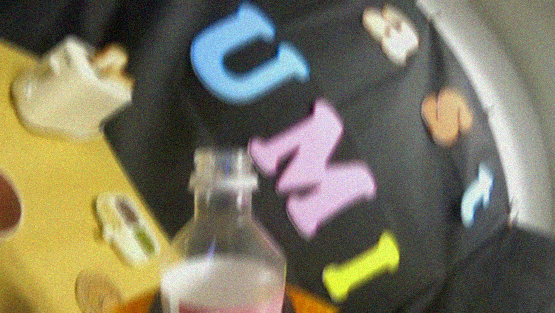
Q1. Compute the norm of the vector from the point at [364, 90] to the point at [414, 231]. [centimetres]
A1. 57.6cm

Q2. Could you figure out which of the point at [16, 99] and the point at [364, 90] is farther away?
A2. The point at [364, 90]

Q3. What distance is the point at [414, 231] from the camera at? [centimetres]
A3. 87.1cm

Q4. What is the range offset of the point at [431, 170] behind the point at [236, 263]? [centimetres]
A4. 80.1cm

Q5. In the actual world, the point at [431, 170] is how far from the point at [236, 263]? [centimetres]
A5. 98.8cm

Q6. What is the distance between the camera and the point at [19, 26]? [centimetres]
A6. 60.4cm

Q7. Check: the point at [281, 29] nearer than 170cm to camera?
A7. Yes

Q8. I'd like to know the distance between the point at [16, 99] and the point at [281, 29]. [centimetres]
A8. 78.6cm

